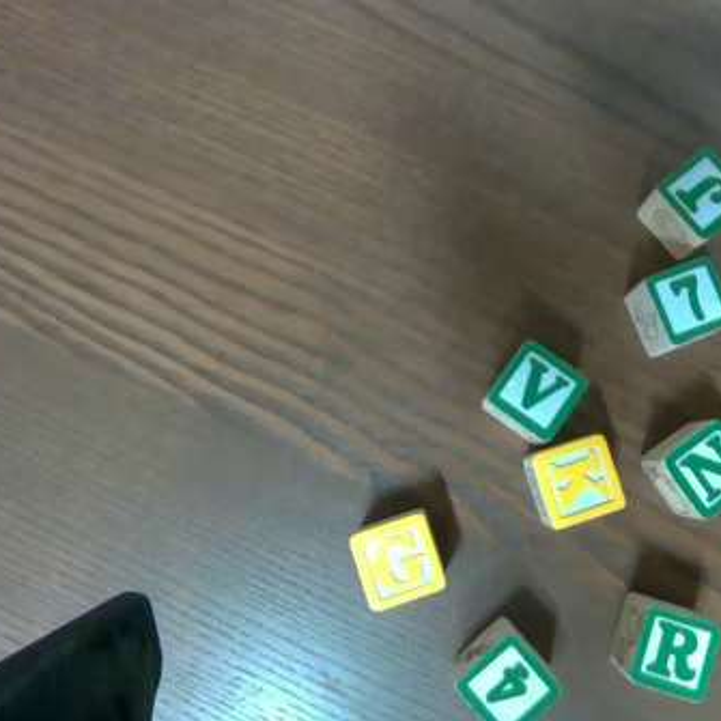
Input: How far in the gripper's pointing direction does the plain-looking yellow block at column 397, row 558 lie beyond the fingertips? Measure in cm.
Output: 13.8 centimeters in the pointing direction.
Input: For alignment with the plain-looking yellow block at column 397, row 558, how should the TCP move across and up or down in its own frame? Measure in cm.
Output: It's 2.2 centimeters left and 10.2 centimeters down.
